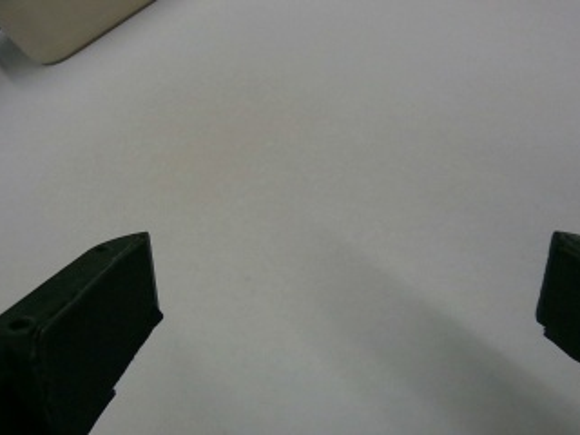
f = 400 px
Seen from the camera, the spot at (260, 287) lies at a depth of 17.3 cm.
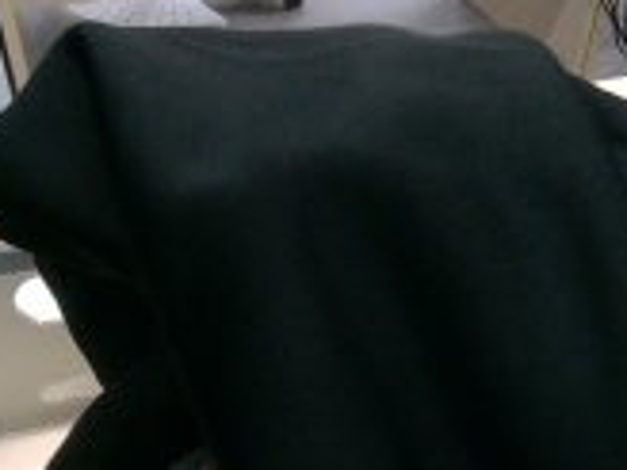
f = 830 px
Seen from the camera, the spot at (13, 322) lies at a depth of 30.4 cm.
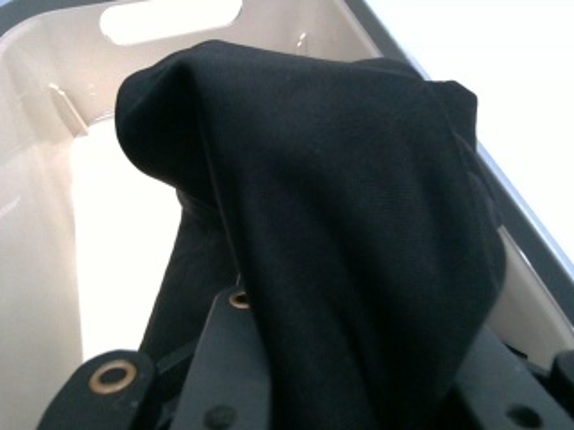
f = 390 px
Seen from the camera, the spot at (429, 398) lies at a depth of 6.3 cm.
